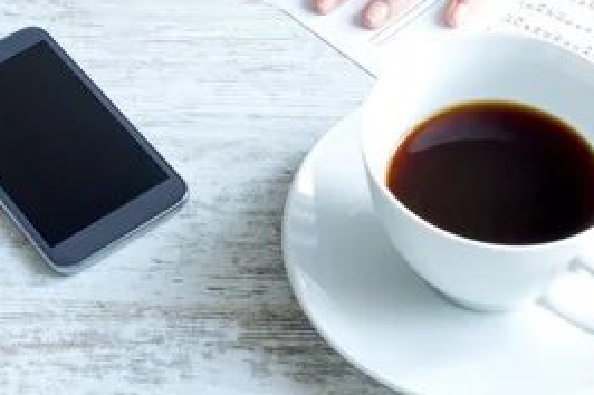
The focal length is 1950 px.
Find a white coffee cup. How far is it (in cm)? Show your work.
Position in the image: (534, 90)
Edge pixels: (449, 39), (586, 331)
Apparent size = √((586 − 449)² + (331 − 39)²) = 323 px
Real size ≈ 12.7 cm
Distance = focal length × real size ÷ apparent size = 1950 × 12.7 ÷ 323 = 76.7 cm
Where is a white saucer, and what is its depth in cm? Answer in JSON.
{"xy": [452, 331], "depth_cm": 77.1}
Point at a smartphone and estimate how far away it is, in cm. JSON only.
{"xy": [52, 148], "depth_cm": 84.2}
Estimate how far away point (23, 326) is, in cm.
79.8
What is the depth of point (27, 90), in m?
0.87
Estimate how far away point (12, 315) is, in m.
0.80
